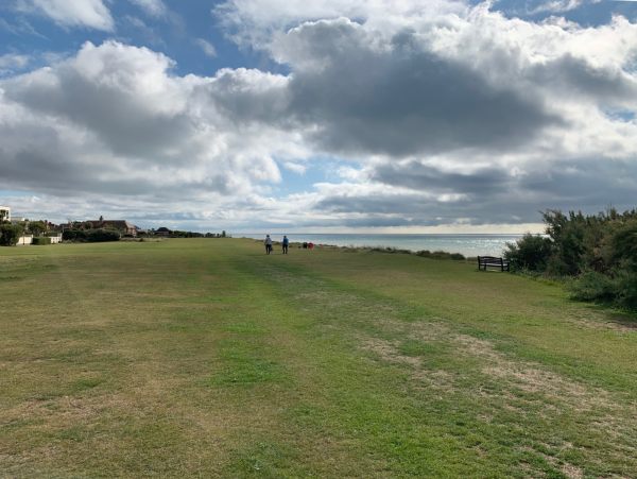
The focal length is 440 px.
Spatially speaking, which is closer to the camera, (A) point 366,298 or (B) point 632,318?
(B) point 632,318

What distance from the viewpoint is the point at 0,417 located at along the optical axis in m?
5.39

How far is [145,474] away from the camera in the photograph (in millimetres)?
4172

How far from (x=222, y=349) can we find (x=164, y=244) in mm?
69690

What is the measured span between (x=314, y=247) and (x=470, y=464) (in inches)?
2426

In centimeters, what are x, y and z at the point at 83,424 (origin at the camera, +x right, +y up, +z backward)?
(-278, -219, -526)

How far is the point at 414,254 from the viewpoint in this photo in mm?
55312

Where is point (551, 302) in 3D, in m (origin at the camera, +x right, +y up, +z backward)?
(8.26, -2.22, -15.77)

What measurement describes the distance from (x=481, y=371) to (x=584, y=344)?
355 centimetres

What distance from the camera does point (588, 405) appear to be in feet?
19.4

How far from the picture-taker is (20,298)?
15.0 metres

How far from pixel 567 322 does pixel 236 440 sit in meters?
10.4

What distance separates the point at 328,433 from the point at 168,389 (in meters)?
2.73

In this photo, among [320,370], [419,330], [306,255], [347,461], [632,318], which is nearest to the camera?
[347,461]

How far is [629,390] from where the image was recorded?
21.2 feet

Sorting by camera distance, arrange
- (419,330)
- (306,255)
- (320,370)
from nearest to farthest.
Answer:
(320,370) → (419,330) → (306,255)

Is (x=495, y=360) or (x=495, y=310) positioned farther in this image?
(x=495, y=310)

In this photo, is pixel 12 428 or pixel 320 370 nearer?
pixel 12 428

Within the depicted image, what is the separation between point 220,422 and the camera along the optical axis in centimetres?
533

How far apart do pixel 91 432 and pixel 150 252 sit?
150 feet

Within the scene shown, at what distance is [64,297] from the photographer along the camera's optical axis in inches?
600

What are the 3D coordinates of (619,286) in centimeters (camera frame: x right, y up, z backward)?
(1012, -157, -1495)

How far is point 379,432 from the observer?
4996 millimetres
